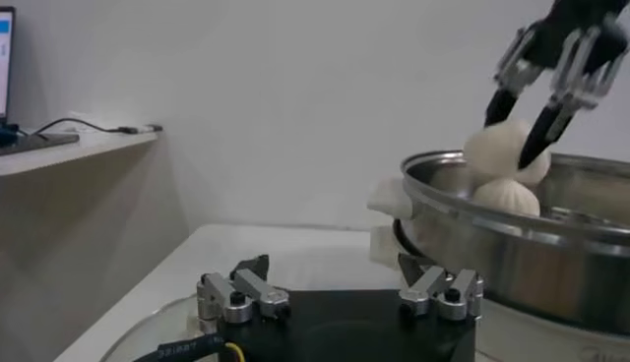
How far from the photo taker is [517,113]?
2.038 ft

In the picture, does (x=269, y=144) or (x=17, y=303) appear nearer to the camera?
(x=269, y=144)

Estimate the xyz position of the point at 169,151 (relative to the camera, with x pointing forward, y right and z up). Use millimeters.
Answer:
(723, -333, 72)

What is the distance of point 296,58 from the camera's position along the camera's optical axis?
0.64 meters

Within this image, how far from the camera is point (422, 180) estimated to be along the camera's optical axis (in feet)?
1.29

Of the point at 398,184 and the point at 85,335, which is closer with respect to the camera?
the point at 398,184

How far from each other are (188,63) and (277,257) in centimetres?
43.7

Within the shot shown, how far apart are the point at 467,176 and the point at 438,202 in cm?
17.9

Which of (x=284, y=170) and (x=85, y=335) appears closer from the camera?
(x=85, y=335)

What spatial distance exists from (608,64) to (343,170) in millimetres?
484

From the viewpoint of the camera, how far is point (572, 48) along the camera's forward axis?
0.25 meters

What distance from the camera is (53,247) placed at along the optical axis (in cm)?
81.9

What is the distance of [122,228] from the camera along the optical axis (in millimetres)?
785

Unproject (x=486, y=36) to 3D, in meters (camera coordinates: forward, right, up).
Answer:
(0.591, 0.311, 0.271)

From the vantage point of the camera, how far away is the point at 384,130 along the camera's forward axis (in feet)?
2.17

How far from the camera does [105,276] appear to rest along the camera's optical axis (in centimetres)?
82.8

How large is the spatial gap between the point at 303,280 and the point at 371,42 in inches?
17.94
